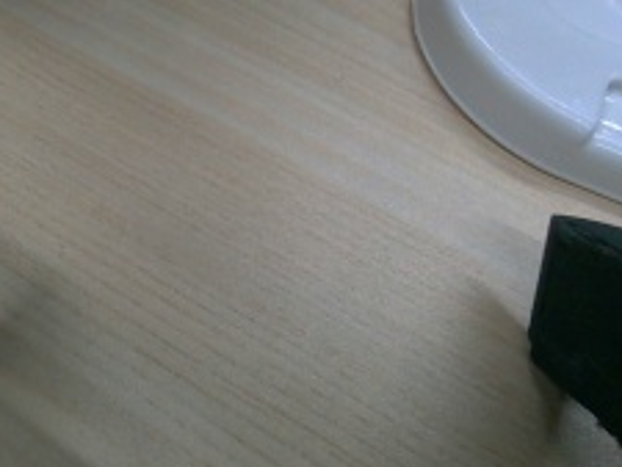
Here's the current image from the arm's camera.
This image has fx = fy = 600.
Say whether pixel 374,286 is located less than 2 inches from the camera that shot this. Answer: nope
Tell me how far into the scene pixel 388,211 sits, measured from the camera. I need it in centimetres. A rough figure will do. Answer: 11 centimetres
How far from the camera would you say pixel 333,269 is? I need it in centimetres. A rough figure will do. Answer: 11 centimetres
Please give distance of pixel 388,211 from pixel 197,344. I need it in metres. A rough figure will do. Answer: 0.04 metres
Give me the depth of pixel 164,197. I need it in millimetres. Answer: 107 millimetres
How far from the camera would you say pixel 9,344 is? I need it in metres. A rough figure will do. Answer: 0.09 metres
